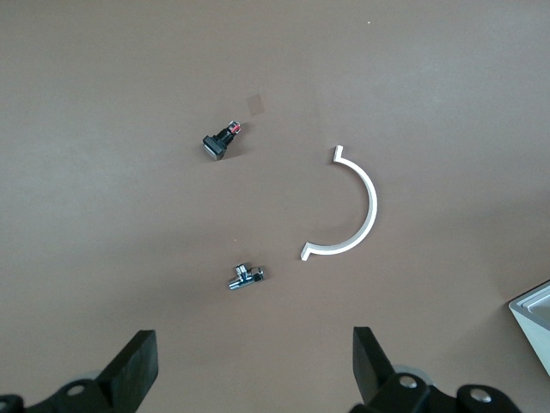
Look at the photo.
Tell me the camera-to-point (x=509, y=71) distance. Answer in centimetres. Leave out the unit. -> 51.8
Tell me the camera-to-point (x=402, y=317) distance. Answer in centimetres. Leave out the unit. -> 58.1
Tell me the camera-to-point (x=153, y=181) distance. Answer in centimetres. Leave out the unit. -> 55.6
